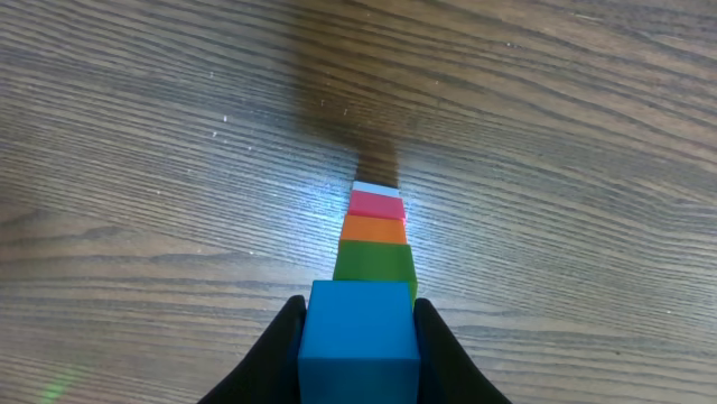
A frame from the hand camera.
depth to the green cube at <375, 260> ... 12.7 cm.
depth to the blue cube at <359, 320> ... 9.0 cm.
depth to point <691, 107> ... 18.8 cm.
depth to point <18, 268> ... 23.5 cm.
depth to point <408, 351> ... 8.2 cm.
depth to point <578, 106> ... 18.9 cm.
